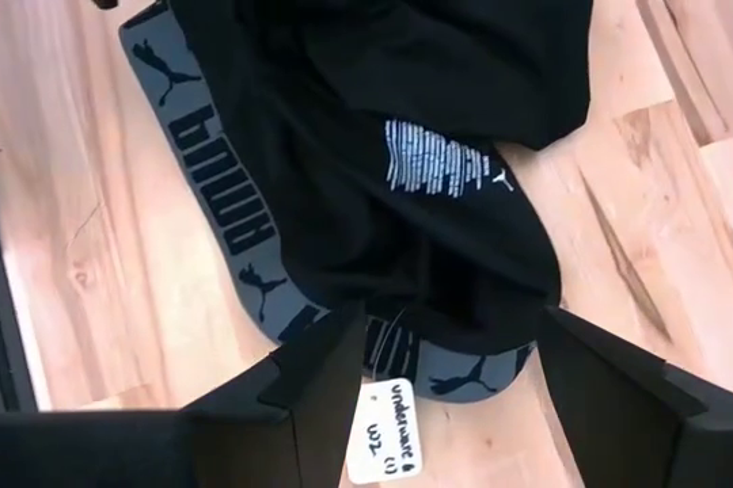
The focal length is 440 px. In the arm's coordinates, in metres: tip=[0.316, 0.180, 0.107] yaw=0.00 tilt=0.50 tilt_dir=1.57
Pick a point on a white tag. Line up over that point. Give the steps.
White tag: pixel (386, 437)
Going straight down, the gripper lands at: (434, 316)
Gap right in the picture ≈ -0.023 m
Gap up in the picture ≈ -0.058 m
Picture right, in the arm's axes = (cos(yaw), sin(yaw)) = (cos(0.00), sin(0.00)) = (1.000, 0.000)
Picture up, in the arm's axes = (-sin(yaw), cos(yaw)) = (0.000, 1.000)
Move = gap right × picture right + gap up × picture up = -0.023 × (1.000, 0.000) + (-0.058) × (0.000, 1.000) = (-0.023, -0.058) m
Goal = tip + move = (0.316, 0.180) + (-0.023, -0.058) = (0.293, 0.122) m
Length of the move = √((-0.023)² + (-0.058)²) = 0.062 m
Lined up before moving (within 0.02 m)? 0.062 ≥ 0.02, so no
